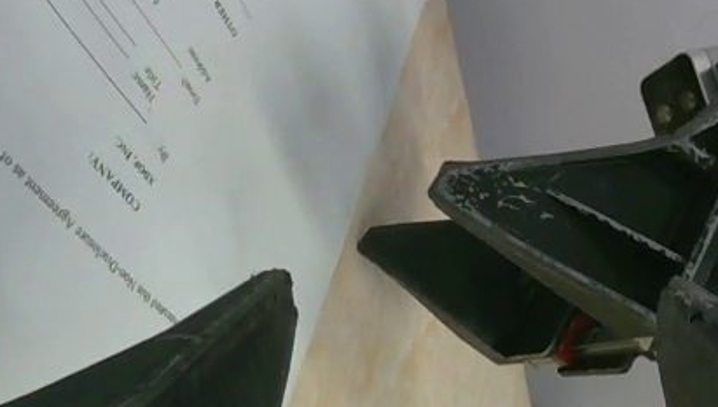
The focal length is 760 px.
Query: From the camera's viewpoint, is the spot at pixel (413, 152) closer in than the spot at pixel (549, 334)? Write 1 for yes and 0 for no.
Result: 0
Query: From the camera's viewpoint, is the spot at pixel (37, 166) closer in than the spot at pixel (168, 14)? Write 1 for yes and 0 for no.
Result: 1
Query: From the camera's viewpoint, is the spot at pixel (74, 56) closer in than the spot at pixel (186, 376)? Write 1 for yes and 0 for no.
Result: 0
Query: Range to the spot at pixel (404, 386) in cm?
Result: 35.1 cm
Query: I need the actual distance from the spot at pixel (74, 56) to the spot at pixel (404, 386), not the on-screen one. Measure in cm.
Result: 22.2 cm
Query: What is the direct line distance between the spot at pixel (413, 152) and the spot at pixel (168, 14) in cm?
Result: 17.5 cm
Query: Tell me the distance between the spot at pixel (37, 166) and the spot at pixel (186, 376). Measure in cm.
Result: 9.3 cm
